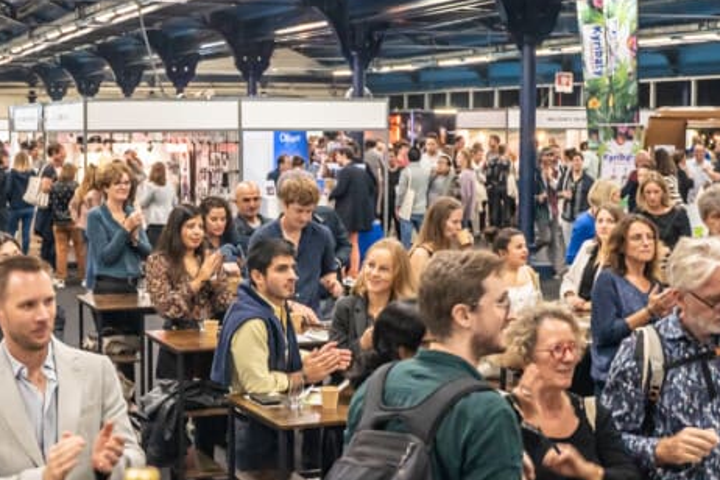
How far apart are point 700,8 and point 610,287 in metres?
19.6

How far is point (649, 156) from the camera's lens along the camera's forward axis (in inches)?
568

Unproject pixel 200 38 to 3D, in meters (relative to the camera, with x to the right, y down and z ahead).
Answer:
(-3.49, -4.42, 27.29)

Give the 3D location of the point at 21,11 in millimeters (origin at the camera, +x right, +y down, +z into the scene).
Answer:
(-7198, -4885, 26139)

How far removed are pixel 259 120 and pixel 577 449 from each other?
9079 millimetres

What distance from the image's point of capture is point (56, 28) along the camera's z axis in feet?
70.0

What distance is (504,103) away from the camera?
117 ft

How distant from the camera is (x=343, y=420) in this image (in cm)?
448

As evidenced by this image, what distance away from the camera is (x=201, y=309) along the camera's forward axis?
20.7ft

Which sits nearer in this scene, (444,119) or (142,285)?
(142,285)

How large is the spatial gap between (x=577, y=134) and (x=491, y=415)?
19801mm

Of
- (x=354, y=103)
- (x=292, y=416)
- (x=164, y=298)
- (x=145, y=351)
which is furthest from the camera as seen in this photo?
(x=354, y=103)

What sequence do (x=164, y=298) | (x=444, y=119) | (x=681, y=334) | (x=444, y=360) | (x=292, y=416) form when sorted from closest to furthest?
1. (x=444, y=360)
2. (x=681, y=334)
3. (x=292, y=416)
4. (x=164, y=298)
5. (x=444, y=119)

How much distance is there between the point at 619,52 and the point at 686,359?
11.2 meters

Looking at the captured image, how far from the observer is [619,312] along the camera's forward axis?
536cm

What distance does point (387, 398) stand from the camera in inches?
101

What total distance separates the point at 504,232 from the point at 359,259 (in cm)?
552

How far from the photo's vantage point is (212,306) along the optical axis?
20.8 ft

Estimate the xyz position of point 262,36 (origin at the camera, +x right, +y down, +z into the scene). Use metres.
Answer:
(-1.86, -3.88, 23.96)

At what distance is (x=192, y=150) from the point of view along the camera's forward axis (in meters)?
13.0

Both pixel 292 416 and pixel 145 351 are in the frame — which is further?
pixel 145 351

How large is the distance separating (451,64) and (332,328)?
28.2 m

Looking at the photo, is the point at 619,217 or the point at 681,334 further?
the point at 619,217
